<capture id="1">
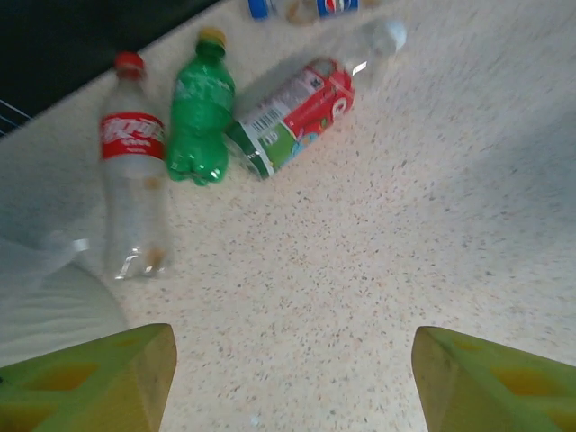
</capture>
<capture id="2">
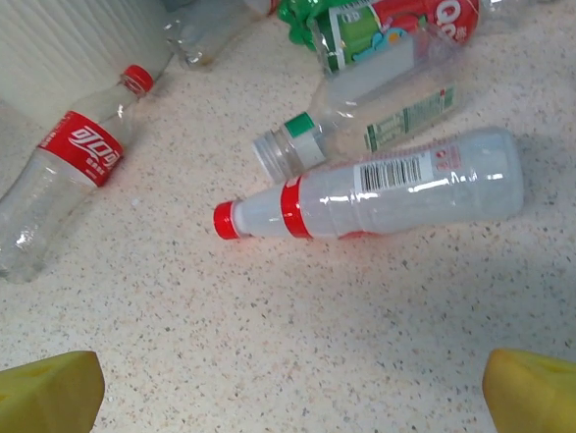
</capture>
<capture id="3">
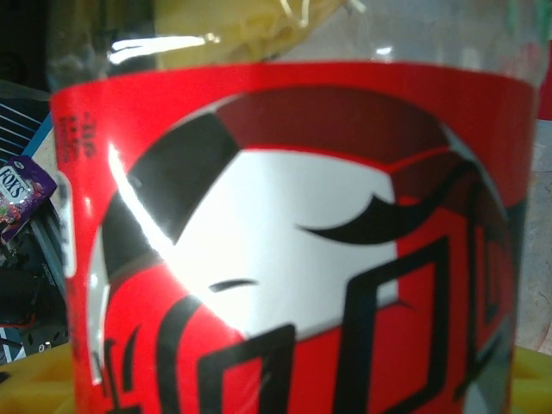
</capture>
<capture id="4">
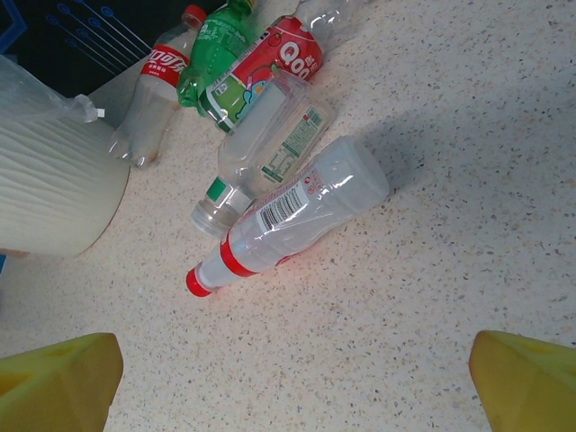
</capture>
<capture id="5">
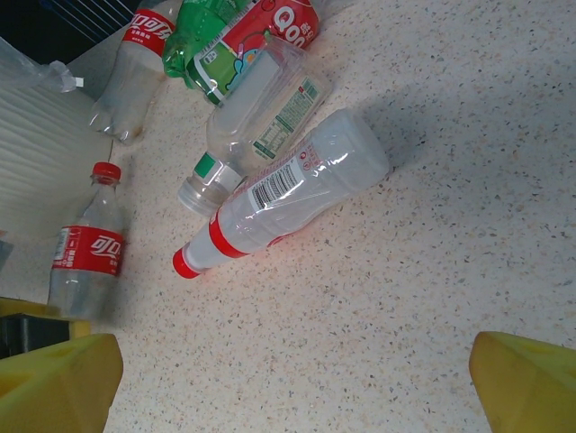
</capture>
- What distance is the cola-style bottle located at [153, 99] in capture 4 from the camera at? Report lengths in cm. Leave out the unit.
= 46.6
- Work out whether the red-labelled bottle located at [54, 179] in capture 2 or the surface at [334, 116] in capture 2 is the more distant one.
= red-labelled bottle located at [54, 179] in capture 2
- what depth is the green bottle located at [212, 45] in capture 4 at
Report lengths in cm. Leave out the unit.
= 40.0
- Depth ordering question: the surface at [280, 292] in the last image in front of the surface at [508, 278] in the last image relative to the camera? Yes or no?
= No
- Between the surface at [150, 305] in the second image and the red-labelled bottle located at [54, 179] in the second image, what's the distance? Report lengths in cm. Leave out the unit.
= 15.5
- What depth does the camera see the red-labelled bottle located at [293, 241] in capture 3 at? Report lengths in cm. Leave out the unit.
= 5.0
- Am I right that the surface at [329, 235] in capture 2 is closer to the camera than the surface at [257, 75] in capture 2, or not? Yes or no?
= Yes
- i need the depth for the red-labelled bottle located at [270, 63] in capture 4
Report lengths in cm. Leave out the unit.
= 32.9
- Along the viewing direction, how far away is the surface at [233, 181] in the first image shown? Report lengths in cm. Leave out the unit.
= 36.9
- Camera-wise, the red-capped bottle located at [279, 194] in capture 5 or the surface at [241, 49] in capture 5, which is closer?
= red-capped bottle located at [279, 194] in capture 5
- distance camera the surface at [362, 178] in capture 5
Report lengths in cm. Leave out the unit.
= 22.6
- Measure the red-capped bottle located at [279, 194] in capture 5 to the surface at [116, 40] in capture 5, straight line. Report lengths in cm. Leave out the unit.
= 52.5
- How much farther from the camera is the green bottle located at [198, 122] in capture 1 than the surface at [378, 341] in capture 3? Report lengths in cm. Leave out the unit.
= 27.6
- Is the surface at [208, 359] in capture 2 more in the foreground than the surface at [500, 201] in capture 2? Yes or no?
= No
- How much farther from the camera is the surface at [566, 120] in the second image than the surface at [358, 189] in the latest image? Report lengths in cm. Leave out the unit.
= 4.1
